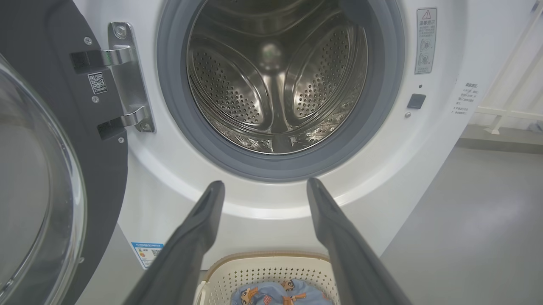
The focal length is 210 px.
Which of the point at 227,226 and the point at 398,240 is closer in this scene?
the point at 227,226

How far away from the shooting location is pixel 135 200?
1.154ft

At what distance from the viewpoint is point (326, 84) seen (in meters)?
0.614

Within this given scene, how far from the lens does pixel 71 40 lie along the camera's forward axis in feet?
0.568

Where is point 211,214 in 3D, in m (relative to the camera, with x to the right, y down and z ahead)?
(-0.024, 0.020, 0.084)

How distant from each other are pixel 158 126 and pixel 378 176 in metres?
0.367

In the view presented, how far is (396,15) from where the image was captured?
23.4 cm

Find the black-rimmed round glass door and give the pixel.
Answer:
(46,169)

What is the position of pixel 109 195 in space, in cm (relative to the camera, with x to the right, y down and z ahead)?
(-19.4, 3.8, 24.7)

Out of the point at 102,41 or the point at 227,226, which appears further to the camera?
the point at 227,226

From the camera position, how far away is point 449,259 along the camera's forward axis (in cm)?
60.0

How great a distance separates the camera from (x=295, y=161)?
363 mm

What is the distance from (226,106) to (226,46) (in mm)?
169

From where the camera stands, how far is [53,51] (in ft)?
0.530

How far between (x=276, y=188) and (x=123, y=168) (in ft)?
0.773

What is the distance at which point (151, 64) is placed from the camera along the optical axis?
0.826 ft

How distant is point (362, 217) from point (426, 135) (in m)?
0.190

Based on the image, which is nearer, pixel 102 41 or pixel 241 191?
pixel 102 41
